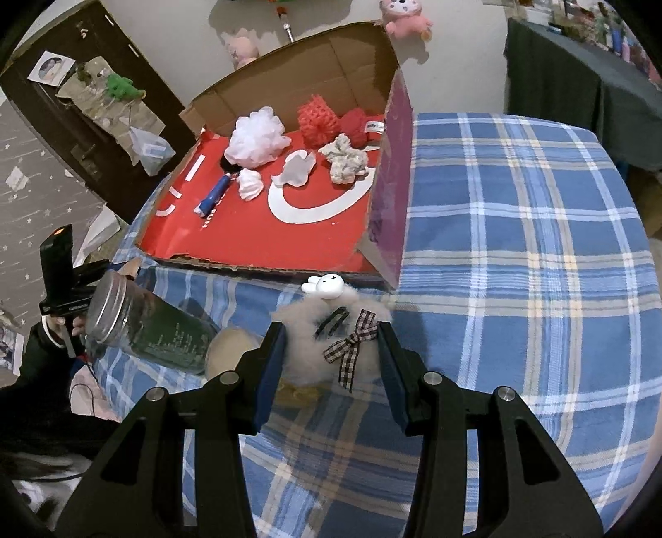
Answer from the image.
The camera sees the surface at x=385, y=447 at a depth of 13.0 cm.
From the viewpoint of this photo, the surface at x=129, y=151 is 96.8 cm away.
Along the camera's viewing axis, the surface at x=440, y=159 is 23.0 cm out.
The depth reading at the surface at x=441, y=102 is 93.7 cm.
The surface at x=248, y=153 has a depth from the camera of 30.8 cm.
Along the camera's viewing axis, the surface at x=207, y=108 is 35.2 cm out.
